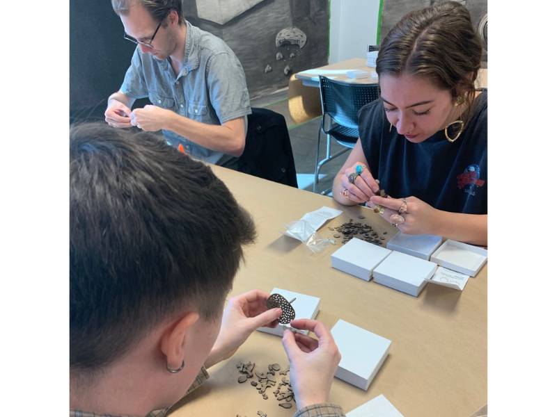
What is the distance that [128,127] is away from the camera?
1631 mm

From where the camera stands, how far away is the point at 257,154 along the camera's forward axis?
1878 mm

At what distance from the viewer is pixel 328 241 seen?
45.3 inches

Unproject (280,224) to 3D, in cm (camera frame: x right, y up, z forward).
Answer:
(1, -5, 124)

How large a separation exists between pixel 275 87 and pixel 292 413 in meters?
3.53

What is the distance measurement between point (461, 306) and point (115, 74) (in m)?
2.80

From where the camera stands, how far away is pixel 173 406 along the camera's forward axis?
2.37 feet

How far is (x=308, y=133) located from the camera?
4453 mm

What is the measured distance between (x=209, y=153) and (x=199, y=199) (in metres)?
1.34

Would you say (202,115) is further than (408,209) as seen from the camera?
Yes

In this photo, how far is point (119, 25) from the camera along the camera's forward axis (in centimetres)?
283

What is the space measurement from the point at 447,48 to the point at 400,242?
0.51m

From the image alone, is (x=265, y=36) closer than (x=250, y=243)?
No

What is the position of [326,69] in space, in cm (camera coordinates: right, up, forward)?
(38, 109, 319)

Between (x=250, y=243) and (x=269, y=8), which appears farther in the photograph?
(x=269, y=8)

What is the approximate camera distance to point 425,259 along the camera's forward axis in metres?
1.05

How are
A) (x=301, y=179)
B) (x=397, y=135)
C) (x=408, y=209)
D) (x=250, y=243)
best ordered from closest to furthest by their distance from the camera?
1. (x=250, y=243)
2. (x=408, y=209)
3. (x=397, y=135)
4. (x=301, y=179)

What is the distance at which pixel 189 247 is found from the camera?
49 cm

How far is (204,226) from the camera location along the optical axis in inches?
20.0

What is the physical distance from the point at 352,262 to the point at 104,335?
0.66 metres

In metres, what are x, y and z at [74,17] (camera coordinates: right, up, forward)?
(-1.29, 1.21, 2.59)

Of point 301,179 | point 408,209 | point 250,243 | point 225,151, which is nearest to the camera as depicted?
point 250,243

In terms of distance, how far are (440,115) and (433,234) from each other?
1.10 ft
